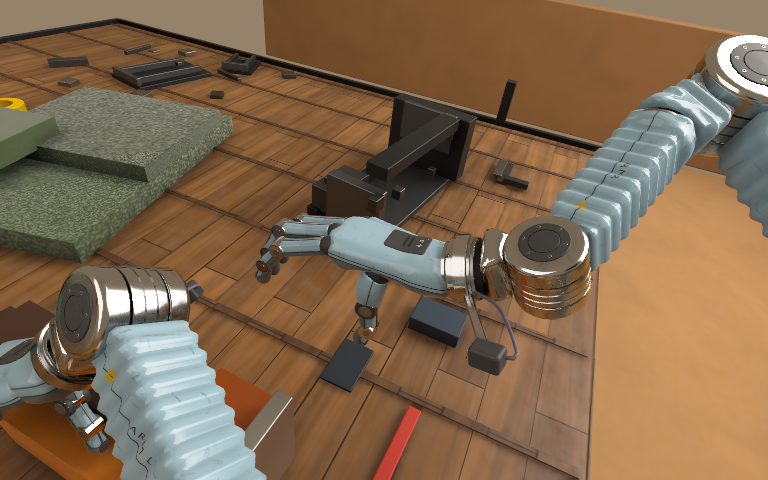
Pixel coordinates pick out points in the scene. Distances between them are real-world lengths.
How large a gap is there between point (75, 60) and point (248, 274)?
1322mm

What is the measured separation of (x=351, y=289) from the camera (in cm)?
81.3

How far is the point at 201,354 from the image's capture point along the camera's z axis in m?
0.307

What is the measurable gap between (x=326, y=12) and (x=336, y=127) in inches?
114.43

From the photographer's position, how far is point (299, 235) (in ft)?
1.427

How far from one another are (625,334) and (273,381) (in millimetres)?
1660

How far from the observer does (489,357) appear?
0.310 meters

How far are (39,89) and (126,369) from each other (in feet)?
5.059

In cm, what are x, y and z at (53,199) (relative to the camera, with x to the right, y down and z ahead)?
(-66.1, -8.1, 84.7)

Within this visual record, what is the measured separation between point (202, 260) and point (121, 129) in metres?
0.456

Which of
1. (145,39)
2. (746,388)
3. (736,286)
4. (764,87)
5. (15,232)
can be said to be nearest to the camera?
(764,87)

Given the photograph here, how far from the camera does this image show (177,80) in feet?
4.953

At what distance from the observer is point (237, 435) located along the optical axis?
0.280 meters

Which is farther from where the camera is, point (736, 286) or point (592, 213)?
point (736, 286)

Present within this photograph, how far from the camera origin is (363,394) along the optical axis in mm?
643

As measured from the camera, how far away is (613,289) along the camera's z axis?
2.008 m

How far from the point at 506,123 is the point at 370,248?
1290mm

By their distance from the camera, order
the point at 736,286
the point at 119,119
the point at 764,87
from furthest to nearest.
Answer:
the point at 736,286, the point at 119,119, the point at 764,87

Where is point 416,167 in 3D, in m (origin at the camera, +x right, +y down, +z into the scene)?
(0.091, -0.203, 1.187)

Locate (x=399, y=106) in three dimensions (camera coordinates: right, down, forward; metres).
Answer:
(0.041, -0.354, 1.125)

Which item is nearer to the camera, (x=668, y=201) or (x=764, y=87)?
(x=764, y=87)

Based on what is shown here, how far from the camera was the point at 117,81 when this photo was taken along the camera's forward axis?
147.5 cm

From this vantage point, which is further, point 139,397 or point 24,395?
point 24,395
